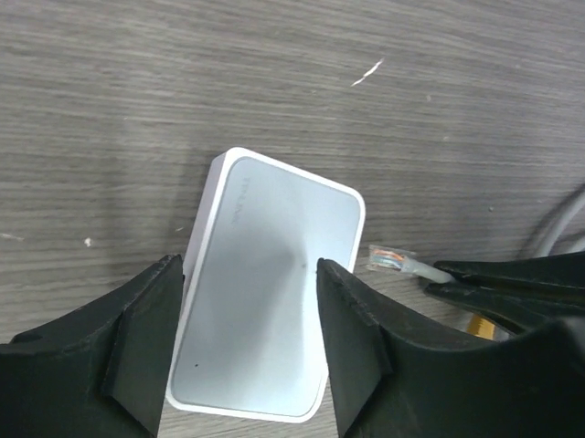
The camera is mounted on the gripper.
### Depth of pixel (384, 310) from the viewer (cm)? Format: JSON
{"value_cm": 9.4}

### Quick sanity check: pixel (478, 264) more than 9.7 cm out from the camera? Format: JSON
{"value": true}

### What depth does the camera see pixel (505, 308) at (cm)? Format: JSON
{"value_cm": 18.2}

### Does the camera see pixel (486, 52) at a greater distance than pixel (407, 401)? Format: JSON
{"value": true}

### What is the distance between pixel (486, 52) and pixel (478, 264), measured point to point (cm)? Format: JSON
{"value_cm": 13.6}

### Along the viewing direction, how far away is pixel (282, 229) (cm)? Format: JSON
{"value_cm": 16.2}

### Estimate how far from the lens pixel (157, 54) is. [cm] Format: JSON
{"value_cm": 16.2}

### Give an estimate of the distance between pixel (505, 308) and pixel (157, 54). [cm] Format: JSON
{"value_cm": 18.7}

